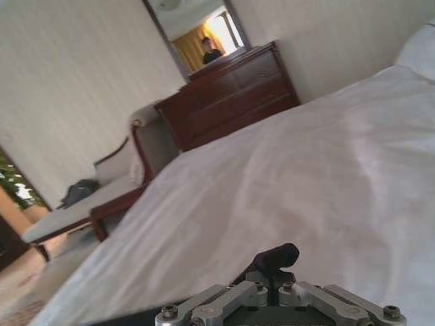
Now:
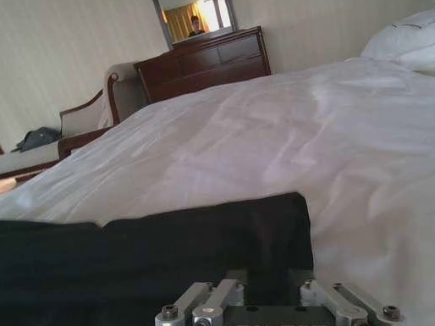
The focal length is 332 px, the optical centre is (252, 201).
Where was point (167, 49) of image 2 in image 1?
[183, 82]
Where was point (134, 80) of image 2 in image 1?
[157, 122]
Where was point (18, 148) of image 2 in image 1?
[63, 204]
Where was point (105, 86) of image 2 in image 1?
[130, 134]
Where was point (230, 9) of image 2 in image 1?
[239, 26]
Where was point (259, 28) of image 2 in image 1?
[273, 43]
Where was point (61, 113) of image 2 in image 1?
[95, 164]
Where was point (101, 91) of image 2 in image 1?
[127, 138]
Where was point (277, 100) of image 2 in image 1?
[313, 171]
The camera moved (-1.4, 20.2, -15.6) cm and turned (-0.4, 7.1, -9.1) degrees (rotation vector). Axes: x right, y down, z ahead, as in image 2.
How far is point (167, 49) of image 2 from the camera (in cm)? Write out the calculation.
Same point in image 1: (183, 82)
Lens distortion: small
With the camera's turn undone = (183, 82) rotated by (0.4, -7.1, 9.1) degrees = (160, 63)
Disparity in y = 63 - 49 = 14 px
Pixels from centre = 63 - 201 = -138 px
Depth = (focal length * move down - pixels from centre * move ahead) / disparity = (332 * 20.2 - (-138) * (-15.6)) / 14 = (6706.4 - 2152.8) / 14 = 4553.6 / 14 = 325.3 cm
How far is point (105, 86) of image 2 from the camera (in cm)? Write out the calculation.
Same point in image 1: (130, 134)
Lens distortion: small
With the camera's turn undone = (130, 134) rotated by (0.4, -7.1, 9.1) degrees = (94, 105)
Disparity in y = 105 - 86 = 19 px
Pixels from centre = 105 - 201 = -96 px
Depth = (focal length * move down - pixels from centre * move ahead) / disparity = (332 * 20.2 - (-96) * (-15.6)) / 19 = (6706.4 - 1497.6) / 19 = 5208.8 / 19 = 274.1 cm
